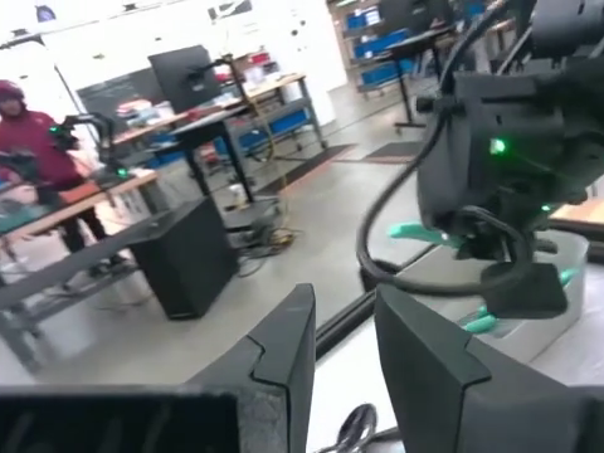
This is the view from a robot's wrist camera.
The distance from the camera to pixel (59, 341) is 279 cm.
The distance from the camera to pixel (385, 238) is 262 cm.
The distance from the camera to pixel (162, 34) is 447 cm.
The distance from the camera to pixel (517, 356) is 38 cm.
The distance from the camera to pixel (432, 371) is 7 cm.
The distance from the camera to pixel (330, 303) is 213 cm.
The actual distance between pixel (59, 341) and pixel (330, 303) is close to 196 cm.
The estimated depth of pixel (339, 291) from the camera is 222 cm.
